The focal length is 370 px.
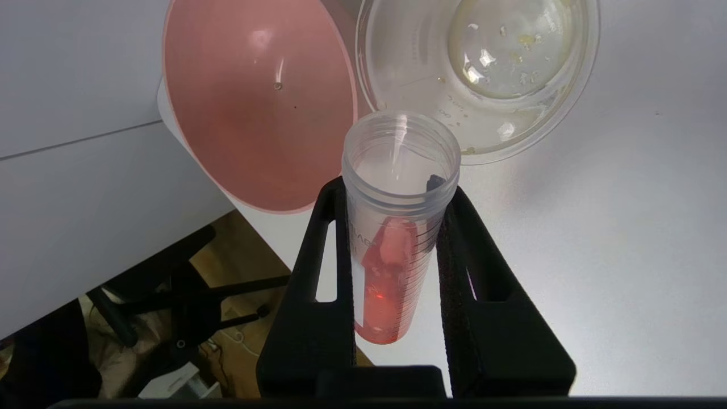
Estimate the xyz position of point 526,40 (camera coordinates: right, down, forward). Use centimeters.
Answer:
(9.3, -9.0, 20.2)

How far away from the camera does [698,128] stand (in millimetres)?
184

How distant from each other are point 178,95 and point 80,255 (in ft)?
1.268

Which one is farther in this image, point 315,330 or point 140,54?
point 140,54

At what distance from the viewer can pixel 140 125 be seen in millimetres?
389

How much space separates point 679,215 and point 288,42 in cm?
26.6

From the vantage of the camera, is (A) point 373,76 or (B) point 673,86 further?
(B) point 673,86

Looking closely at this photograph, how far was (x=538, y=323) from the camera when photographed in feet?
0.235

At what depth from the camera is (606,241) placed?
22.6 cm

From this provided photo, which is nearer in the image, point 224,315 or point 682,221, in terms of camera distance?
point 682,221

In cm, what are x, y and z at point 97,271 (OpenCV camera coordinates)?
(-42.0, 11.2, 58.1)

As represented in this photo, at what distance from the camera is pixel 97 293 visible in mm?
863

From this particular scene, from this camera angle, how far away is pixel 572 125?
0.210 metres

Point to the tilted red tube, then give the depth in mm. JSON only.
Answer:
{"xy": [392, 250], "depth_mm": 113}

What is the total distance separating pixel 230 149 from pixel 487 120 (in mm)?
183

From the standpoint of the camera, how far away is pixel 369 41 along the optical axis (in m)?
0.140

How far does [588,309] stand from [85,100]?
1.397ft

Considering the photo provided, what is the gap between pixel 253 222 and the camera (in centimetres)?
38.4
